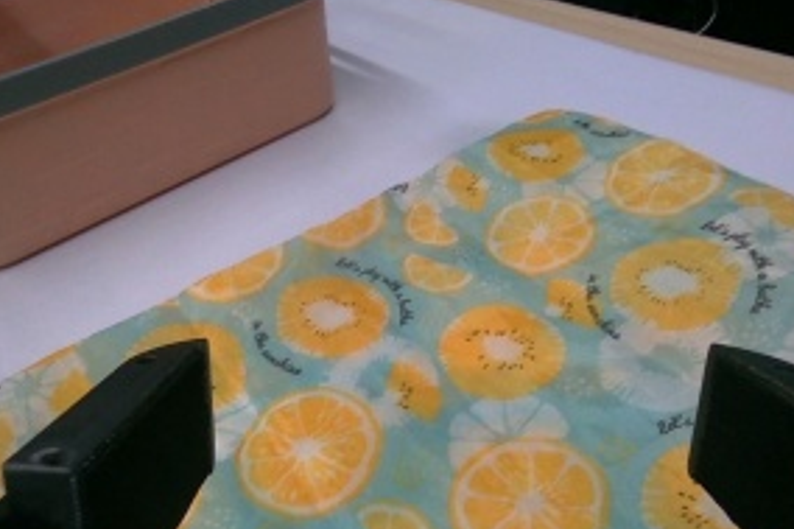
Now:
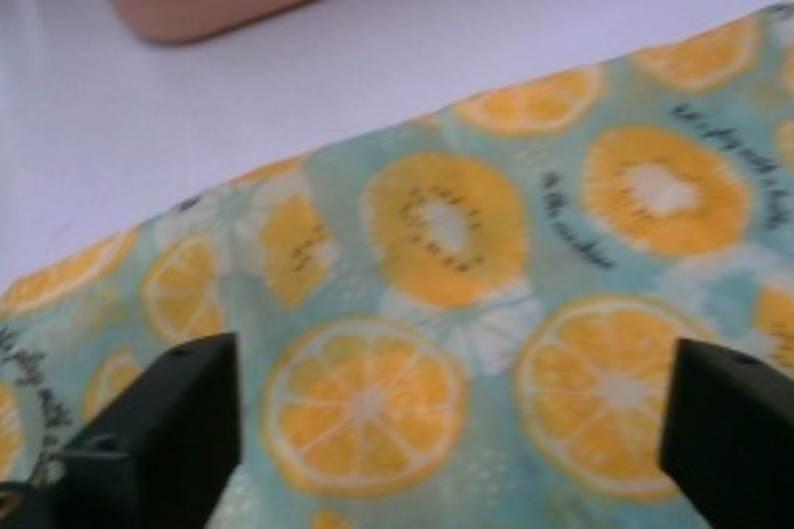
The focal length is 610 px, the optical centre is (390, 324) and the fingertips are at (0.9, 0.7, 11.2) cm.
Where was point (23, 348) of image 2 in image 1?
out of view
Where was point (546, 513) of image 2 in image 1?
out of view
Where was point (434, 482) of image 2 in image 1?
out of view
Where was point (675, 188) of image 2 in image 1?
[338, 313]
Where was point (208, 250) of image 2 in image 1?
[8, 421]
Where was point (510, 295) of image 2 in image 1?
[235, 406]
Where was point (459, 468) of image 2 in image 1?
[199, 525]
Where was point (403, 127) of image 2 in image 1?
[152, 311]
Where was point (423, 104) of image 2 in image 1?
[166, 293]
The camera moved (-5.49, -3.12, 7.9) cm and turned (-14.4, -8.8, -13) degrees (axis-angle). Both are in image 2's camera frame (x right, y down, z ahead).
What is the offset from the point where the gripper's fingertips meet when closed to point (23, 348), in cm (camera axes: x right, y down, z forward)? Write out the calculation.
Match in image 1: out of view, so can't triangulate
Depth by eye ≈ 14.7 cm
Right of the camera = (x - centre x) · depth / focal length = (23 - 390) · 14.7 / 610 = -8.8 cm
Down from the camera = (y - centre y) · depth / focal length = (348 - 324) · 14.7 / 610 = 0.6 cm
From the fingertips = (right, down, depth) - fingertips = (-8.8, 0.6, 14.7) - (0.9, 0.7, 11.2) = (-9.7, -0.1, 3.5) cm
Between the fingers? no
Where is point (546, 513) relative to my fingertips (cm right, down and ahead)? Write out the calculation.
Match in image 1: out of view, so can't triangulate
Depth by eye ≈ 13.4 cm
Right of the camera = (x - centre x) · depth / focal length = (546 - 390) · 13.4 / 610 = 3.4 cm
Down from the camera = (y - centre y) · depth / focal length = (513 - 324) · 13.4 / 610 = 4.2 cm
From the fingertips = (right, down, depth) - fingertips = (3.4, 4.2, 13.4) - (0.9, 0.7, 11.2) = (2.5, 3.5, 2.2) cm
Between the fingers? no
